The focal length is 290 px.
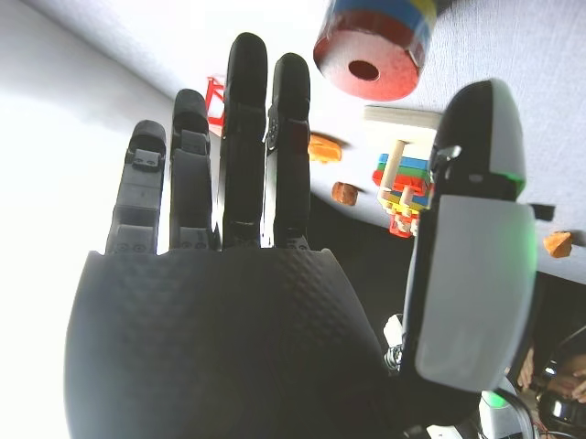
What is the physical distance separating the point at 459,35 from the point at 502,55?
2.2 centimetres

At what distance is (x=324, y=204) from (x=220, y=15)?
21.50 inches

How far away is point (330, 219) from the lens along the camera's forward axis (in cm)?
74.1

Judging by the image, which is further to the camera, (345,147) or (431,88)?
(345,147)

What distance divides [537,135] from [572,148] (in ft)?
0.079

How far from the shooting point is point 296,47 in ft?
0.540

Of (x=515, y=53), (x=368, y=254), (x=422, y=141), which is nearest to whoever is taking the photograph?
(x=515, y=53)

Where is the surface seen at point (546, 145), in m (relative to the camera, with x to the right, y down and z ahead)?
(0.157, -0.051, 0.175)

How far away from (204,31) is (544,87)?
19.4 cm

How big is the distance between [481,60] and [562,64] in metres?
0.031

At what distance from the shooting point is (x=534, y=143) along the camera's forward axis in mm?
176

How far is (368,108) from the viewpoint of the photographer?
0.199 meters

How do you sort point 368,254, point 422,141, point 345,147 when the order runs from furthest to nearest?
point 368,254 > point 345,147 > point 422,141

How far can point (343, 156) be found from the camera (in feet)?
1.044

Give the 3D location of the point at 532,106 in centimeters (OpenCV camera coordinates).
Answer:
(12.3, -6.3, 14.5)

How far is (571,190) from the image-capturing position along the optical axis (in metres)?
0.218

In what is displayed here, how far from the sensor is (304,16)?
0.139m

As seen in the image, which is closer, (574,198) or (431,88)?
(431,88)

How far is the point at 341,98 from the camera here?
197 millimetres

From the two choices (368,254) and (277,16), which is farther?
(368,254)

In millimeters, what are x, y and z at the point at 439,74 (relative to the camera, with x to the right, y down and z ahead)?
(73, -79, 145)

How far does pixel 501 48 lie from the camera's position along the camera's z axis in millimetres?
117

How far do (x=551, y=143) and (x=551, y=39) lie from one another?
89mm
